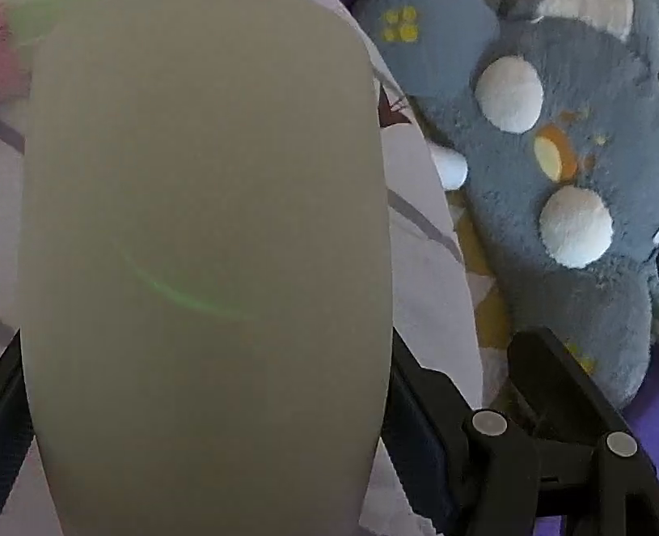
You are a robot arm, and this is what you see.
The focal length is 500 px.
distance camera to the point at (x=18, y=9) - 12cm
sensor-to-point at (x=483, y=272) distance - 67cm
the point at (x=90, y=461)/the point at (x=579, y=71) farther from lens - The point at (x=579, y=71)
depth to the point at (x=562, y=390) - 10cm
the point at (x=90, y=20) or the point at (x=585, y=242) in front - The point at (x=90, y=20)
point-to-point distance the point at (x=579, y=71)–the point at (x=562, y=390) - 56cm
